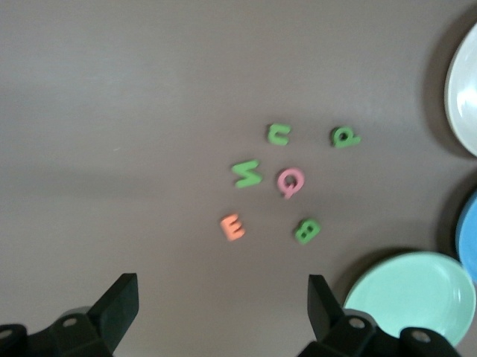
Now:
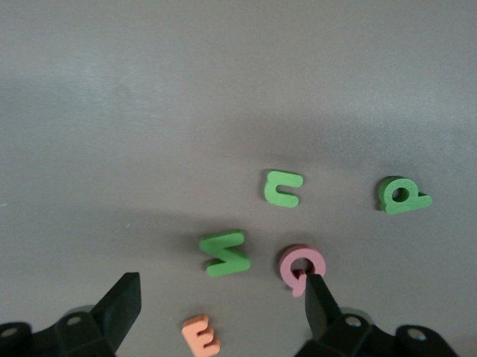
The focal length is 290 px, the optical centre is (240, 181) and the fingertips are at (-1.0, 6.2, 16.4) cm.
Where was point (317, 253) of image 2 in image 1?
[298, 172]
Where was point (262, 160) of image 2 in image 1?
[266, 118]
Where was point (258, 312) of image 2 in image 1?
[265, 209]
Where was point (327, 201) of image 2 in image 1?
[303, 141]
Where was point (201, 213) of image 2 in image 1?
[232, 150]
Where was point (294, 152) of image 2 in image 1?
[284, 113]
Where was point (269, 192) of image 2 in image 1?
[271, 136]
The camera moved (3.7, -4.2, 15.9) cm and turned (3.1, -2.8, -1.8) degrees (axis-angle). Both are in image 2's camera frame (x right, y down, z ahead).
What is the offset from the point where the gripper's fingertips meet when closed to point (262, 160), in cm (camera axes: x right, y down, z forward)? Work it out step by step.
Same point in image 1: (266, 118)
Lens distortion: small
Without the rotation = (266, 118) rotated by (-3.1, 2.8, 1.8) degrees = (282, 135)
Shift in y = 135 − 160 = -25 px
Pixels from centre = 135 − 181 = -46 px
Depth = (focal length × move down − pixels from centre × move ahead) / shift = (290 × (-4.2) − (-46) × 15.9) / (-25) = (-1218 − (-731.4)) / (-25) = -486.6 / (-25) = 19.5 cm
Right of the camera = (x − centre x) × depth / focal length = (262 − 240) × 19.5 / 290 = 1.5 cm
Down from the camera = (y − centre y) × depth / focal length = (160 − 181) × 19.5 / 290 = -1.4 cm
From the fingertips = (right, down, depth) − fingertips = (1.5, -1.4, 19.5) − (-1.0, 6.2, 16.4) = (2.5, -7.6, 3.1) cm
Between the fingers? no
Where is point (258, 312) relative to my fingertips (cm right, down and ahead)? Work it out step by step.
Same point in image 1: (265, 209)
Lens distortion: small
Without the rotation = (265, 209) rotated by (-3.1, 2.8, 1.8) degrees = (278, 226)
Shift in y = 226 − 312 = -86 px
Pixels from centre = 226 − 181 = 45 px
Depth = (focal length × move down − pixels from centre × move ahead) / shift = (290 × (-4.2) − 45 × 15.9) / (-86) = (-1218 − 715.5) / (-86) = -1933.5 / (-86) = 22.5 cm
Right of the camera = (x − centre x) × depth / focal length = (258 − 240) × 22.5 / 290 = 1.4 cm
Down from the camera = (y − centre y) × depth / focal length = (312 − 181) × 22.5 / 290 = 10.2 cm
From the fingertips = (right, down, depth) − fingertips = (1.4, 10.2, 22.5) − (-1.0, 6.2, 16.4) = (2.4, 4.0, 6.1) cm
Between the fingers? no
